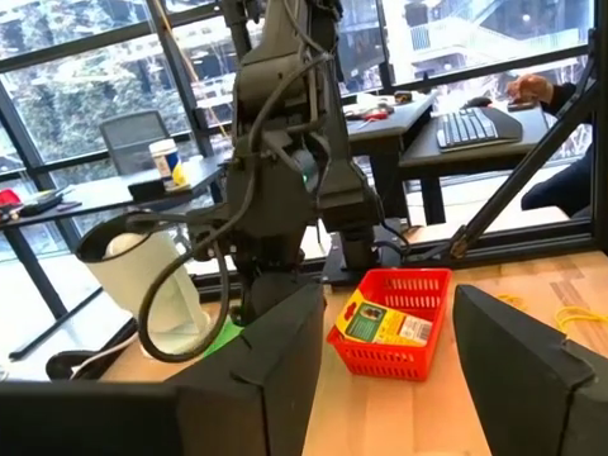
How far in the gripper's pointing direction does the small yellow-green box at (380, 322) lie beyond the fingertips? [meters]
roughly 0.321 m

